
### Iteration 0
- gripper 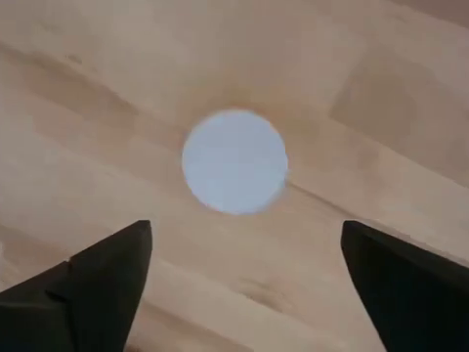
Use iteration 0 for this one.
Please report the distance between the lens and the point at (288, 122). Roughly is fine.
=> 8in

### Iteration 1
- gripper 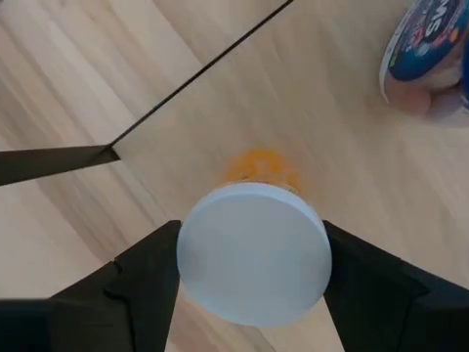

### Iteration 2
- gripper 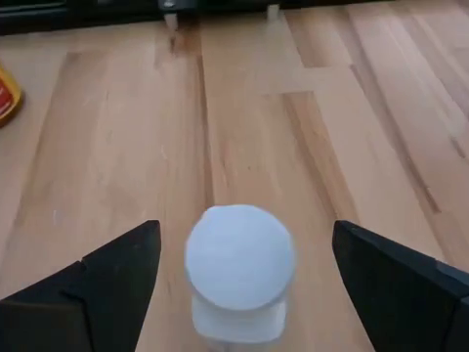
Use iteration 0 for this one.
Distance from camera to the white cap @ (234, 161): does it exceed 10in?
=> No
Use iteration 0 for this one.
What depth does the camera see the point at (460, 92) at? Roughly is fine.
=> 7in
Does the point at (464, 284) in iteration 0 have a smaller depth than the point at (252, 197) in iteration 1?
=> Yes
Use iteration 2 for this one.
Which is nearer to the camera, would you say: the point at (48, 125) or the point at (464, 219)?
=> The point at (464, 219)
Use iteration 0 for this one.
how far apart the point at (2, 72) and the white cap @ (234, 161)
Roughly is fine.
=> 7in
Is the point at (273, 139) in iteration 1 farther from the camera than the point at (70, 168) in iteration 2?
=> No
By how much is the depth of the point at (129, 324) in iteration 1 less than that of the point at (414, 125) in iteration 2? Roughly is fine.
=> 8in
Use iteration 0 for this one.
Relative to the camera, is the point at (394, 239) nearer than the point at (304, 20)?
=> Yes
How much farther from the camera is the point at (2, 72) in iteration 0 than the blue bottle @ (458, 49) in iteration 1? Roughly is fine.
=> 3in
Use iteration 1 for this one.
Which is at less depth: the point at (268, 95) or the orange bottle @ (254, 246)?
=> The orange bottle @ (254, 246)
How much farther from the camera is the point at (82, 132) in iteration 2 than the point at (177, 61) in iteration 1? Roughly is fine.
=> 2in
